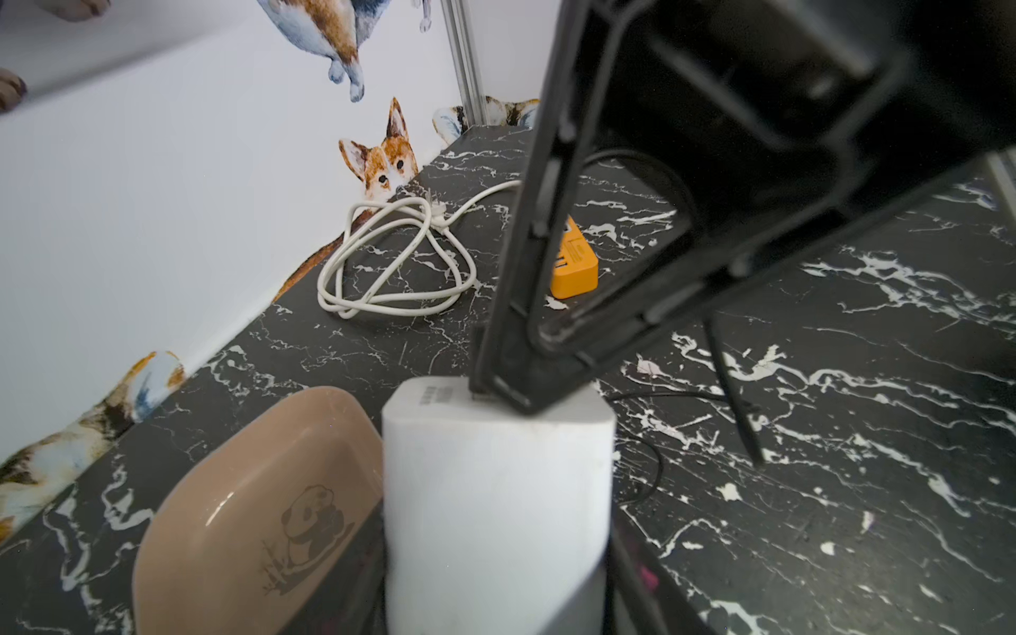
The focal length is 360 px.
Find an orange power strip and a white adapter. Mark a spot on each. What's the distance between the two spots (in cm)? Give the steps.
Orange power strip: at (577, 268), depth ≈ 35.6 cm
White adapter: at (495, 479), depth ≈ 7.0 cm
Difference across the image ≈ 10.6 cm
Depth difference = 35.6 - 7.0 = 28.6 cm
Straight-line distance = sqrt(difference across the image^2 + depth difference^2) = sqrt(10.6^2 + 28.6^2) = 30.5 cm
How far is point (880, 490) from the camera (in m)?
0.223
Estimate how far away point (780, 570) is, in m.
0.207
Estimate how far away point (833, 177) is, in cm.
4.9
